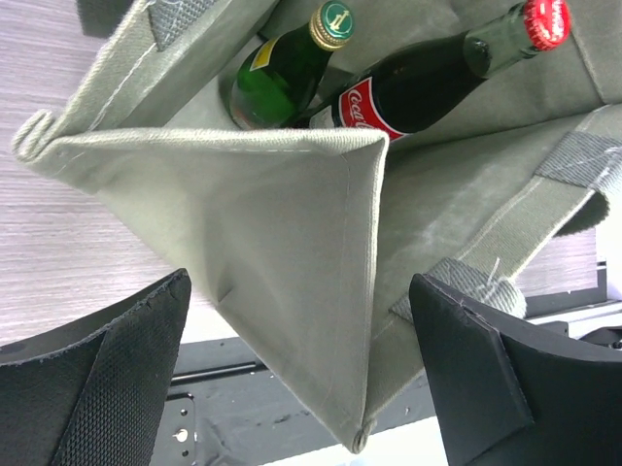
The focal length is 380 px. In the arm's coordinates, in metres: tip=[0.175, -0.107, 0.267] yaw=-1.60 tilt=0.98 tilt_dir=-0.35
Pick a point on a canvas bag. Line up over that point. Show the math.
Canvas bag: pixel (303, 230)
Where the gripper would land: (200, 262)
Error right in the picture ≈ 0.011 m
Error up in the picture ≈ 0.021 m
Picture right, in the arm's axes = (cos(yaw), sin(yaw)) = (cos(-1.60), sin(-1.60)) = (-0.029, -1.000)
Picture up, in the arm's axes = (-sin(yaw), cos(yaw)) = (1.000, -0.029)
Move = error right * picture right + error up * picture up = 0.011 * (-0.029, -1.000) + 0.021 * (1.000, -0.029) = (0.021, -0.012) m
Goal = tip + move = (0.175, -0.107) + (0.021, -0.012) = (0.196, -0.119) m
Length of the move = sqrt(0.021^2 + (-0.012)^2) = 0.024 m
Lined up already (within 0.02 m)? 0.024 >= 0.02, so no
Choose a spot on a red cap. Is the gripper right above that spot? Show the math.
Red cap: pixel (547, 16)
Where the gripper would land: (200, 262)
Error right in the picture ≈ 0.115 m
Error up in the picture ≈ 0.122 m
Picture right, in the arm's axes = (cos(yaw), sin(yaw)) = (cos(-1.60), sin(-1.60)) = (-0.029, -1.000)
Picture up, in the arm's axes = (-sin(yaw), cos(yaw)) = (1.000, -0.029)
Move = error right * picture right + error up * picture up = 0.115 * (-0.029, -1.000) + 0.122 * (1.000, -0.029) = (0.119, -0.119) m
Goal = tip + move = (0.175, -0.107) + (0.119, -0.119) = (0.294, -0.226) m
Length of the move = sqrt(0.119^2 + (-0.119)^2) = 0.168 m
Lined up (within 0.02 m)? 0.168 >= 0.02, so no
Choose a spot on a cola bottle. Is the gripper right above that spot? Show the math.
Cola bottle: pixel (398, 97)
Where the gripper would land: (200, 262)
Error right in the picture ≈ 0.101 m
Error up in the picture ≈ 0.114 m
Picture right, in the arm's axes = (cos(yaw), sin(yaw)) = (cos(-1.60), sin(-1.60)) = (-0.029, -1.000)
Picture up, in the arm's axes = (-sin(yaw), cos(yaw)) = (1.000, -0.029)
Move = error right * picture right + error up * picture up = 0.101 * (-0.029, -1.000) + 0.114 * (1.000, -0.029) = (0.111, -0.104) m
Goal = tip + move = (0.175, -0.107) + (0.111, -0.104) = (0.286, -0.211) m
Length of the move = sqrt(0.111^2 + (-0.104)^2) = 0.152 m
Lined up (within 0.02 m)? 0.152 >= 0.02, so no
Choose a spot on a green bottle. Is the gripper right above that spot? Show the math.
Green bottle: pixel (279, 77)
Where the gripper would land: (200, 262)
Error right in the picture ≈ 0.042 m
Error up in the picture ≈ 0.146 m
Picture right, in the arm's axes = (cos(yaw), sin(yaw)) = (cos(-1.60), sin(-1.60)) = (-0.029, -1.000)
Picture up, in the arm's axes = (-sin(yaw), cos(yaw)) = (1.000, -0.029)
Move = error right * picture right + error up * picture up = 0.042 * (-0.029, -1.000) + 0.146 * (1.000, -0.029) = (0.145, -0.046) m
Goal = tip + move = (0.175, -0.107) + (0.145, -0.046) = (0.320, -0.153) m
Length of the move = sqrt(0.145^2 + (-0.046)^2) = 0.152 m
Lined up (within 0.02 m)? 0.152 >= 0.02, so no
